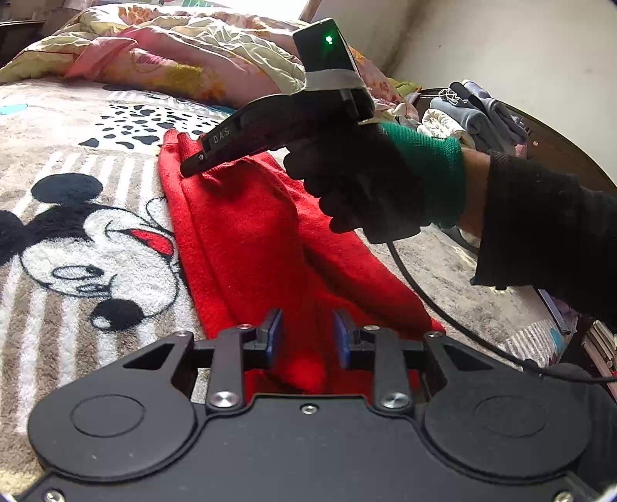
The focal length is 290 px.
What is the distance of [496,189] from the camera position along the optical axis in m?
0.164

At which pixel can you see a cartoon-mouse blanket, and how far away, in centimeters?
(77,239), 15.2 centimeters

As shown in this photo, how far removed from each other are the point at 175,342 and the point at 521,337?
454 mm

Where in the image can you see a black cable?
(439, 311)

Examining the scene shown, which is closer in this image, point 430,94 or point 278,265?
point 278,265

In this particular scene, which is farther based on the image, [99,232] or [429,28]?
[429,28]

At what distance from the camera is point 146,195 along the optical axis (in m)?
0.228

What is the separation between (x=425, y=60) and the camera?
60.56 inches

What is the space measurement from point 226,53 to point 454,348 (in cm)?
81.9

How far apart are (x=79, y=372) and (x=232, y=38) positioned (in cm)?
90.6

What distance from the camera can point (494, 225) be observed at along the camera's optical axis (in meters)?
0.169

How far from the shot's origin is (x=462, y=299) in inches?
13.41

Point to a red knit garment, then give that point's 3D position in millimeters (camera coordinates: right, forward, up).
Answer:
(251, 239), at (-40, 195, 6)

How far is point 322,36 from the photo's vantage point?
0.157m

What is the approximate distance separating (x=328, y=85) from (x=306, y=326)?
0.148m

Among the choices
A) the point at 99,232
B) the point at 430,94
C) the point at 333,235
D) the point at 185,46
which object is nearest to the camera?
the point at 99,232

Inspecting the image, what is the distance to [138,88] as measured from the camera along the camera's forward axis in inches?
21.44

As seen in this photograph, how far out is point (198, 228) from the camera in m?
0.196

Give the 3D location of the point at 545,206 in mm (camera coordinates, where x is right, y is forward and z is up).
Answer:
(162, 147, 29)

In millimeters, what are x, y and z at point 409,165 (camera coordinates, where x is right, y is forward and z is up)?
(67, 180, 56)
